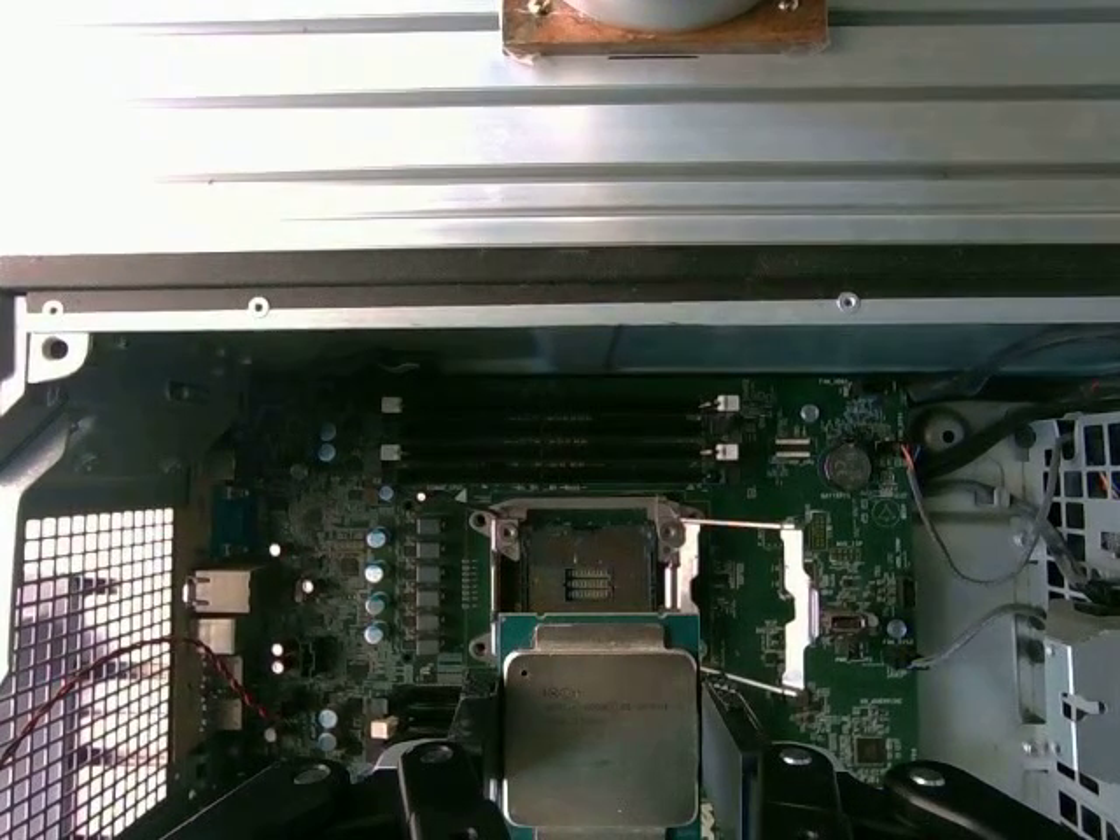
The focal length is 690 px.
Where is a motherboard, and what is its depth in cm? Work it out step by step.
Location: (406, 508)
Edge pixels: (255, 571), (912, 580)
Size in the image = √((912 - 255)² + (580 - 571)²) = 657 px
Actual size ≈ 28.0 cm
Depth = focal length · actual size / size in the image = 690 · 28.0 / 657 = 29.4 cm
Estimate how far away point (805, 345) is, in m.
0.25
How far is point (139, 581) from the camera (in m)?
0.25
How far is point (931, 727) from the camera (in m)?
0.31
